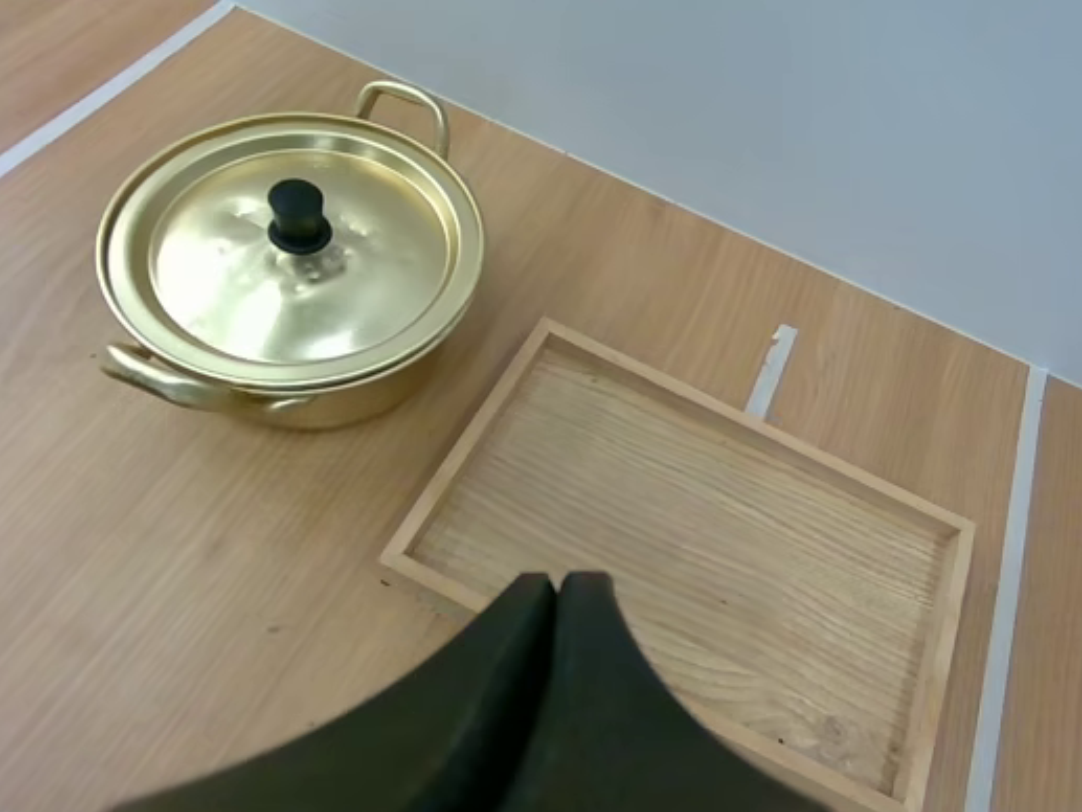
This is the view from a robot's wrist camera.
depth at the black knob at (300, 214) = 35.5 centimeters
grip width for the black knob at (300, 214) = 2.2 centimeters
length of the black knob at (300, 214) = 3.4 centimeters
